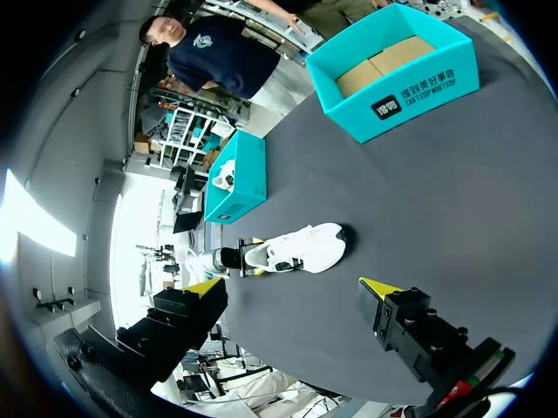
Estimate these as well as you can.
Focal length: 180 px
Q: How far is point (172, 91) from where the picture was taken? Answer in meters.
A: 2.089
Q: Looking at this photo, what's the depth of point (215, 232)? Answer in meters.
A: 1.093
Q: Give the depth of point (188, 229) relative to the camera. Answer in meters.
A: 1.591
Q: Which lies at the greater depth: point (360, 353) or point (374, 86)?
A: point (360, 353)
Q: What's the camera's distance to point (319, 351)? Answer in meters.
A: 0.393
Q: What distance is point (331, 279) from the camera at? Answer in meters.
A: 0.417
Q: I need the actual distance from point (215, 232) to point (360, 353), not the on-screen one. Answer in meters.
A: 1.036
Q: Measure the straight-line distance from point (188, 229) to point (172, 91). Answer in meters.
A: 2.526
